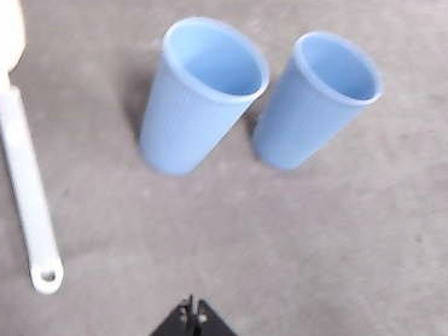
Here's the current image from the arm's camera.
Should the handle at pixel (45, 261) be moved right or left so that it lands in the horizontal middle of the photo?
right
In this wrist-camera shot, is the handle at pixel (45, 261) to the right or the left of the cup at pixel (211, 75)?
left
in the picture, is the cup at pixel (211, 75) down or up relative to the handle at pixel (45, 261)?
up
Is the cup at pixel (211, 75) too wide to fit between the fingers when they open to 10 cm?
No.
